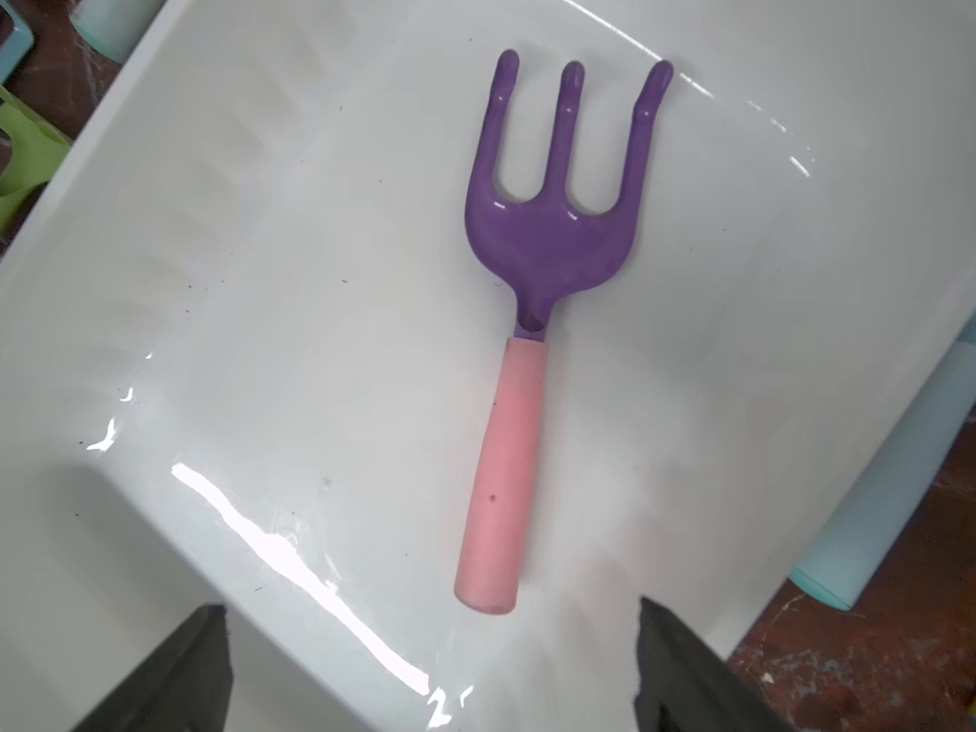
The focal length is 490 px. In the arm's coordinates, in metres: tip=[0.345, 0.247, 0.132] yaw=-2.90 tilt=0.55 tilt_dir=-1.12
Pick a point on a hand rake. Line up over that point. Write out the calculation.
Hand rake: at (509, 449)
Where the gripper would land: (464, 491)
Gap right in the image ≈ 0.018 m
Gap up in the image ≈ 0.020 m
Image right, in the arm's axes = (cos(yaw), sin(yaw)) = (cos(-2.90), sin(-2.90)) = (-0.971, -0.239)
Image up, in the arm's axes = (-sin(yaw), cos(yaw)) = (0.239, -0.971)
Move = gap right × image right + gap up × image up = 0.018 × (-0.971, -0.239) + 0.020 × (0.239, -0.971) = (-0.013, -0.024) m
Target = tip + move = (0.345, 0.247) + (-0.013, -0.024) = (0.332, 0.223) m
Distance to move = √((-0.013)² + (-0.024)²) = 0.027 m
Already lined up (within 0.02 m)? 0.027 ≥ 0.02, so no
